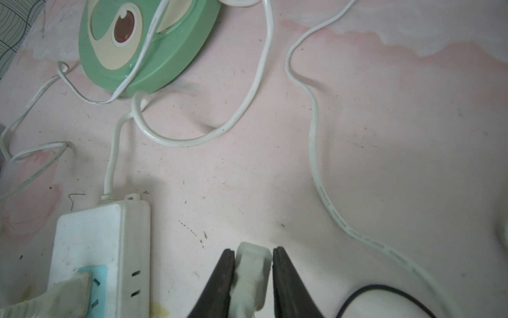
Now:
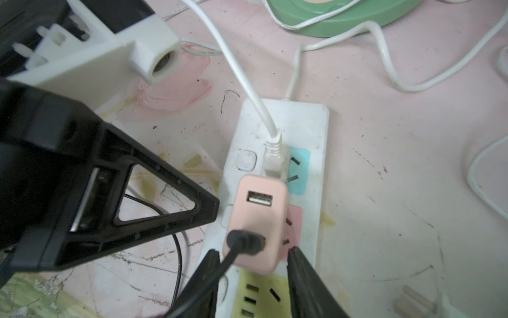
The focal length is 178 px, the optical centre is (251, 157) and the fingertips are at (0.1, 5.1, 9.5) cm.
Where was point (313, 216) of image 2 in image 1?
out of view
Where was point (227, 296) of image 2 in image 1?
out of view
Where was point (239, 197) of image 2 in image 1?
out of view
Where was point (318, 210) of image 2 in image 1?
out of view
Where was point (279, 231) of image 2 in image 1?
out of view
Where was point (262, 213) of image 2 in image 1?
out of view
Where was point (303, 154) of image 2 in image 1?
[102, 272]
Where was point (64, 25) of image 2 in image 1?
out of view
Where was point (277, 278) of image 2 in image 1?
out of view
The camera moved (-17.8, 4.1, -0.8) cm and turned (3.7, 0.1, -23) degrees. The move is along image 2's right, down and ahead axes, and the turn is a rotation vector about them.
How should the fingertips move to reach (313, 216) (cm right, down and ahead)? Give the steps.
Match in image 1: out of view, so can't triangulate
Depth: about 12.5 cm
Right of the camera: about 4.3 cm
Down from the camera: about 3.8 cm
Offset = (right, down, depth) - fingertips = (4.3, 3.8, 12.5) - (0.1, 5.1, 9.5) = (4.2, -1.3, 3.0) cm
Would the fingertips close on that exact spot? no
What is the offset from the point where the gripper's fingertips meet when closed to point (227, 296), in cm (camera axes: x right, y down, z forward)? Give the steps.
Match in image 1: out of view, so can't triangulate
Depth: about 11.5 cm
Right of the camera: about -1.6 cm
Down from the camera: about 8.4 cm
Offset = (right, down, depth) - fingertips = (-1.6, 8.4, 11.5) - (0.1, 5.1, 9.5) = (-1.7, 3.3, 2.0) cm
Would the fingertips close on that exact spot? no
